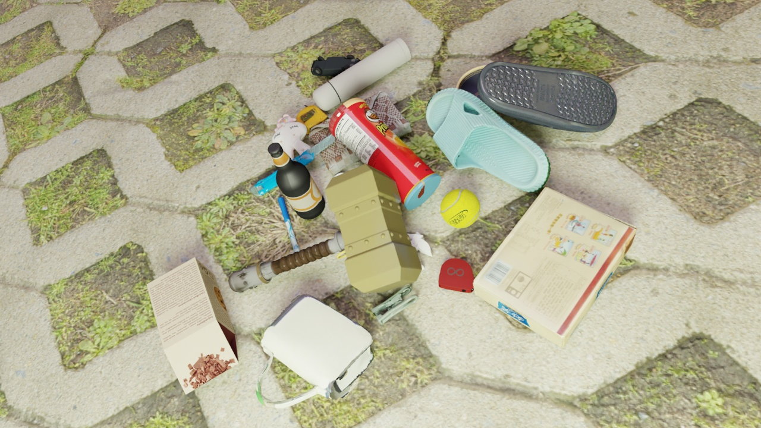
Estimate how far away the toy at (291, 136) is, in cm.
110.2
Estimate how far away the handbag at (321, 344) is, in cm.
82.0
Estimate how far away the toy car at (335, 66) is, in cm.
120.0
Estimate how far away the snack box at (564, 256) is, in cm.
82.8
